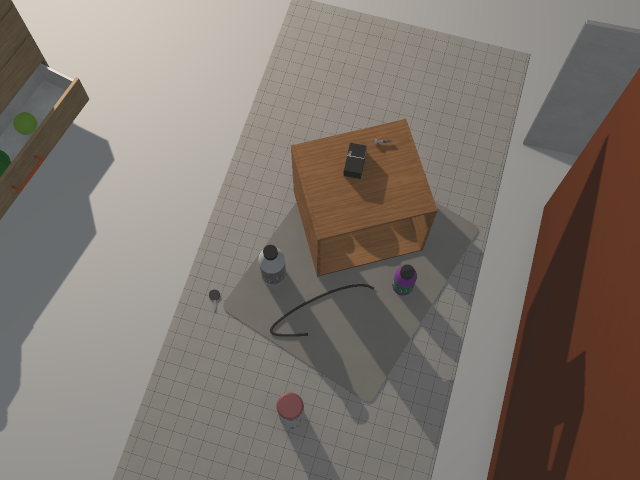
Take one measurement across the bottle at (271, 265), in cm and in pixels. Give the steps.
Physical span ~ 5.0 cm
Opposite edges: (260, 267), (284, 264)
Span in the image = sqrt((284 - 260)**2 + (267 - 264)**2) = 24 px
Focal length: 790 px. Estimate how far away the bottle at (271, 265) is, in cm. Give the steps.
Depth = focal length * physical span / span in the image = 790 * 5.0 / 24 = 164.6 cm
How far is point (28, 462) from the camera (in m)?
2.415
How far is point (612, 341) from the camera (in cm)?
153.2
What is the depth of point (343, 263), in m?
1.764
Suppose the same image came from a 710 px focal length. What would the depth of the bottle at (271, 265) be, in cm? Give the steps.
Depth = focal length * physical span / span in the image = 710 * 5.0 / 24 = 147.9 cm
